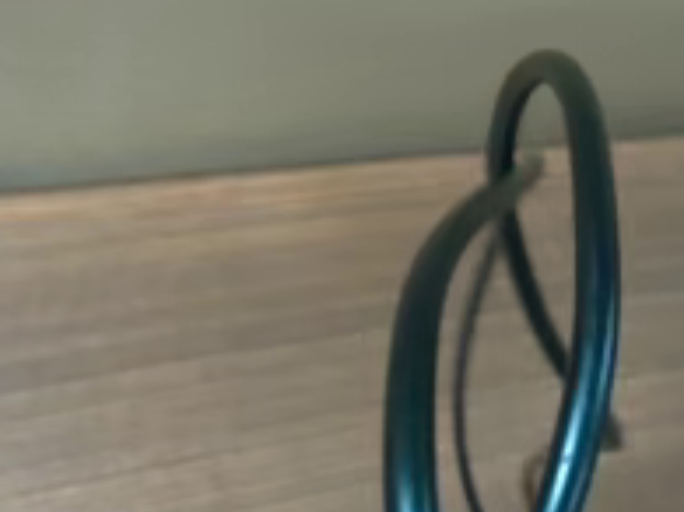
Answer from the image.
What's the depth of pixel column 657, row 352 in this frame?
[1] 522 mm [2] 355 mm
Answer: 1
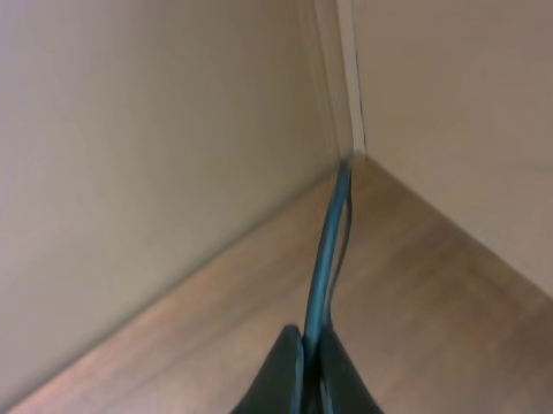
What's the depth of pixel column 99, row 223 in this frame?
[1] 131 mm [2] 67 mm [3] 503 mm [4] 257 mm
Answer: 3
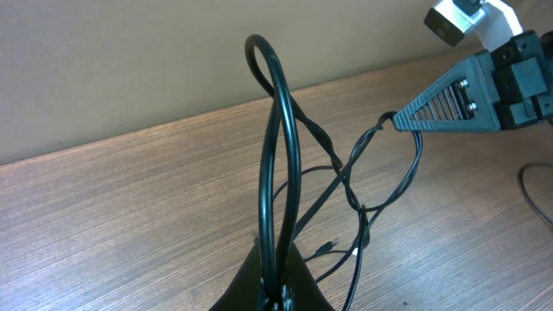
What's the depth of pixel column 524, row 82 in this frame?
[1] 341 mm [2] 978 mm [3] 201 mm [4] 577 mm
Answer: 3
